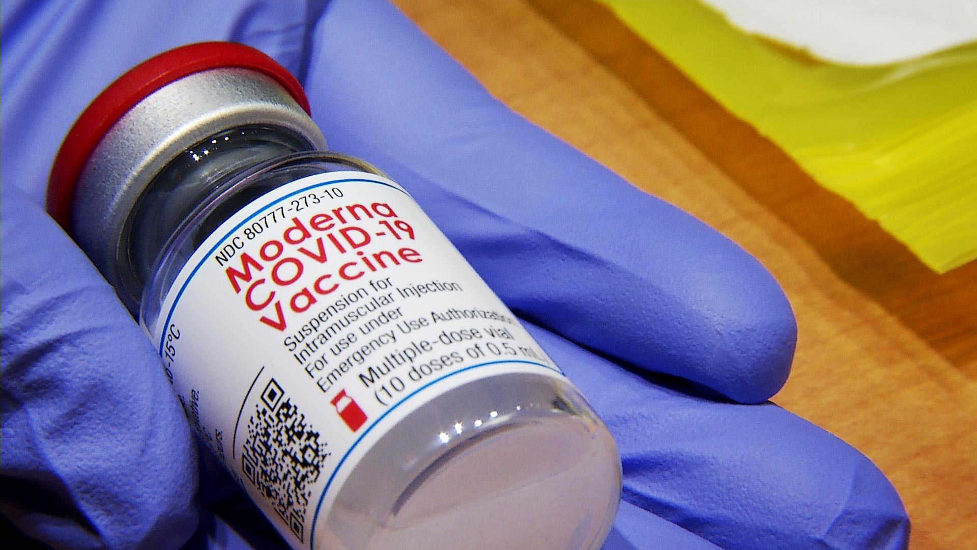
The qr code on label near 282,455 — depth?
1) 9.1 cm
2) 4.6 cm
1)

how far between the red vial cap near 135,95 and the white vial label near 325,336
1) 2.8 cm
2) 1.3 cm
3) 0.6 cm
1)

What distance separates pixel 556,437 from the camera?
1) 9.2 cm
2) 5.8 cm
1)

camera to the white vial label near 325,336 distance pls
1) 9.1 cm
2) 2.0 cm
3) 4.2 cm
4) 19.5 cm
1)

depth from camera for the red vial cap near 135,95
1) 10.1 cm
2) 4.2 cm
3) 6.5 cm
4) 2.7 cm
1)

